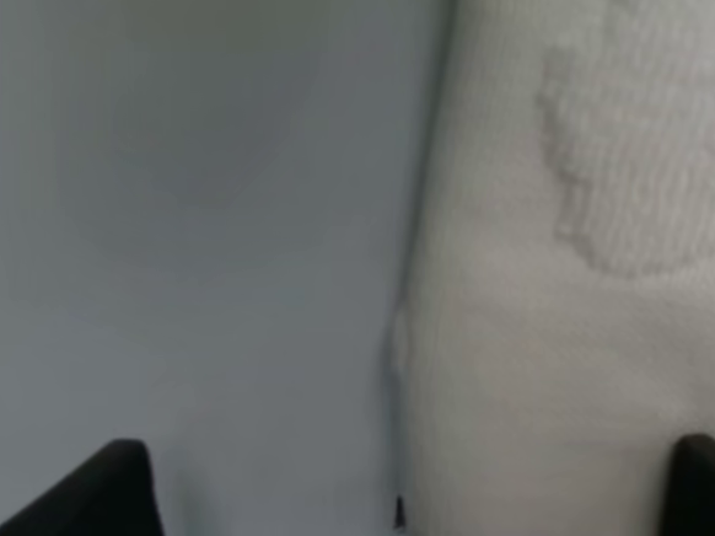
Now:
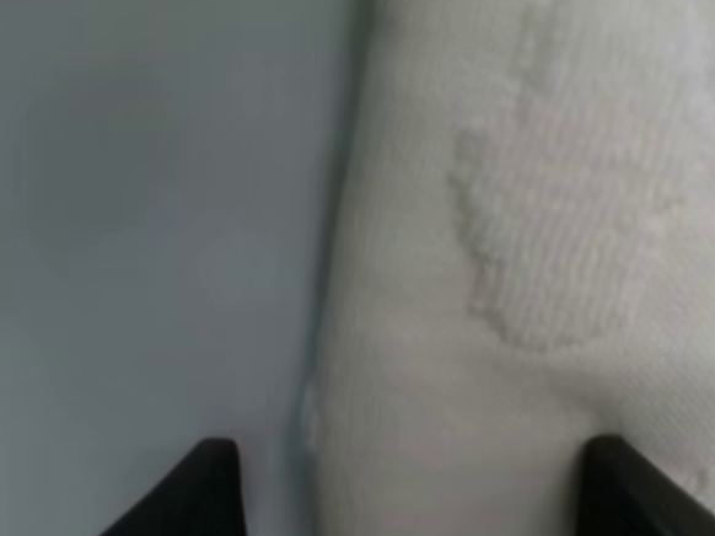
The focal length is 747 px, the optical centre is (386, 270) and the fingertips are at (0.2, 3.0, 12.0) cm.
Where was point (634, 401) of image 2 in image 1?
out of view
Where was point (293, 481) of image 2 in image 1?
[380, 400]
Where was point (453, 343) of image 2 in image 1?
[540, 267]
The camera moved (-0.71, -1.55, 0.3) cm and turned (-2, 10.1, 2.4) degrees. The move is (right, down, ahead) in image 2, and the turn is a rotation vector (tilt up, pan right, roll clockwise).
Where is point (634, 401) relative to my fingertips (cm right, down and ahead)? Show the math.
Same point in image 1: out of view, so can't triangulate
Depth by eye ≈ 10.5 cm
Right of the camera = (x − centre x) × depth ÷ focal length = (634 − 386) × 10.5 ÷ 747 = 3.5 cm
Down from the camera = (y − centre y) × depth ÷ focal length = (401 − 270) × 10.5 ÷ 747 = 1.8 cm
Offset = (right, down, depth) − fingertips = (3.5, 1.8, 10.5) − (0.2, 3.0, 12.0) = (3.3, -1.2, -1.5) cm
Is that point where the fingertips would close? maybe
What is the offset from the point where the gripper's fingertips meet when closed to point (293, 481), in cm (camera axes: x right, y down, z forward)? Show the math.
Same point in image 1: (380, 400)
Lens distortion: small
Corrected for the turn = (380, 400) rotated by (2, -10.1, -2.4) degrees = (252, 378)
Parallax in y = 378 − 481 = -103 px
Pixels from centre = 378 − 270 = 108 px
Depth = (focal length × move down − pixels from centre × move ahead) ÷ parallax = (747 × (-1.55) − 108 × 0.3) ÷ (-103) = (-1157.85 − 32.4) ÷ (-103) = -1190.25 ÷ (-103) = 11.6 cm
Right of the camera = (x − centre x) × depth ÷ focal length = (293 − 386) × 11.6 ÷ 747 = -1.4 cm
Down from the camera = (y − centre y) × depth ÷ focal length = (481 − 270) × 11.6 ÷ 747 = 3.3 cm
Offset = (right, down, depth) − fingertips = (-1.4, 3.3, 11.6) − (0.2, 3.0, 12.0) = (-1.6, 0.3, -0.4) cm
Is that point where the fingertips would close? yes
